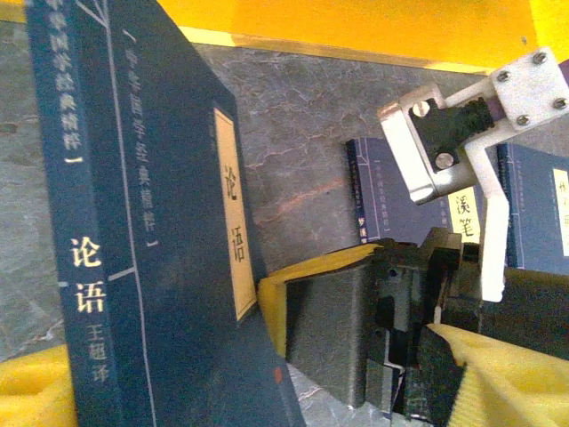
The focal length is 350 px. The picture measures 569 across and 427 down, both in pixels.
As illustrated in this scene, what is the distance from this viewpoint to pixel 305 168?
21.7cm

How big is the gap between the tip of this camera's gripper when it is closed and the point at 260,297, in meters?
0.074

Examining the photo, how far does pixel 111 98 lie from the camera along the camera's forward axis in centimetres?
6.6

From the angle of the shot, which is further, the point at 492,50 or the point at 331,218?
the point at 492,50

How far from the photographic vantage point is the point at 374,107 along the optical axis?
10.03 inches

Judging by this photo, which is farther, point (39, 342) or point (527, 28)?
point (527, 28)

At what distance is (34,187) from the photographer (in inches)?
5.74

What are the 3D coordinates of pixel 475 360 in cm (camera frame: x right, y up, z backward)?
(3.9, -2.9, -6.9)

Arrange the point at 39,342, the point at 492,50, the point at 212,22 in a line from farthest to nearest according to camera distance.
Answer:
the point at 492,50
the point at 212,22
the point at 39,342

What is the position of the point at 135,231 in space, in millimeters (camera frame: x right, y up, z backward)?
(-29, -3, -70)

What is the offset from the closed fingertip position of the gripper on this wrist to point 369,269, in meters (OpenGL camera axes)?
(0.032, 0.014, -0.037)

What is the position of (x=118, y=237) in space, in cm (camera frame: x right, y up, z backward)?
(-3.0, -0.4, -6.4)

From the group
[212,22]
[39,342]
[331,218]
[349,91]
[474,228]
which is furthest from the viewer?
[474,228]

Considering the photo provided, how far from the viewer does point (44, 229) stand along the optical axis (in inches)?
5.73

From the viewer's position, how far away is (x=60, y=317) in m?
0.145

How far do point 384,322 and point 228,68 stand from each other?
15.6 cm

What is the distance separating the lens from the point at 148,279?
0.073 meters

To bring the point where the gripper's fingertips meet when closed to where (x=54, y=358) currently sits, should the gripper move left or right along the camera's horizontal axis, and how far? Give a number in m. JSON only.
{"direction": "left", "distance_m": 0.049}

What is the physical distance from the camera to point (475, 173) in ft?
0.378

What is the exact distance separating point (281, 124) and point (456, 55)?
0.194 m

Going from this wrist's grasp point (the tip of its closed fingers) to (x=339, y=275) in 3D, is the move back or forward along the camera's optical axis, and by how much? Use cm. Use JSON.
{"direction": "forward", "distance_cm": 3.8}

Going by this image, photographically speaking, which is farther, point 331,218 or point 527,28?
point 527,28

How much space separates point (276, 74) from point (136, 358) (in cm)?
18.8

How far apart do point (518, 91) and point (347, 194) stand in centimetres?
12.9

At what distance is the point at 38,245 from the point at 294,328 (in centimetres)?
11.2

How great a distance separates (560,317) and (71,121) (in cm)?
14.4

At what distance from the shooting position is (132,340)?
0.214ft
